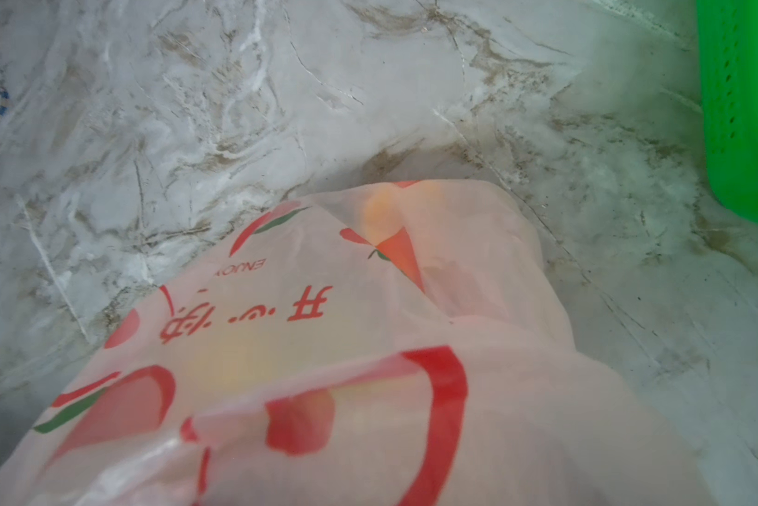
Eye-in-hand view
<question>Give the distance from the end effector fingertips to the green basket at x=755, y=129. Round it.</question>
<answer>Estimated at 16 cm.</answer>
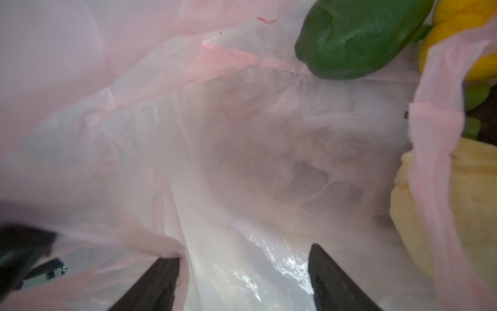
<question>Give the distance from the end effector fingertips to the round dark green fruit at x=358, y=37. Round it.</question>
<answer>Estimated at 15 cm.</answer>
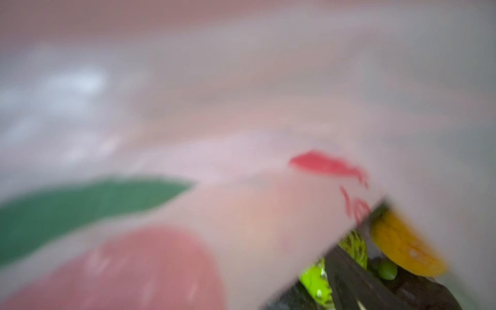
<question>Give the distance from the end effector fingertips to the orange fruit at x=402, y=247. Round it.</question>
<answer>Estimated at 20 cm.</answer>
